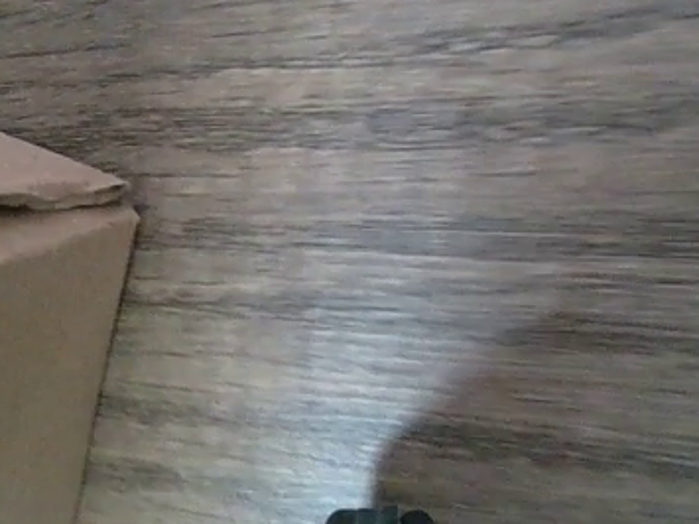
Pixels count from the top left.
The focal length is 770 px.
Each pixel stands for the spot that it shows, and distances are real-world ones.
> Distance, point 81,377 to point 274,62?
Estimated: 48 millimetres.
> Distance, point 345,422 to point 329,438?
Estimated: 3 millimetres.
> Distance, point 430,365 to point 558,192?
Estimated: 26 millimetres.
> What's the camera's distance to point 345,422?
Looks like 98 millimetres.
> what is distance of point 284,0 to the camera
The depth is 92 millimetres.
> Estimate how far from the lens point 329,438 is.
I'd estimate 99 millimetres.
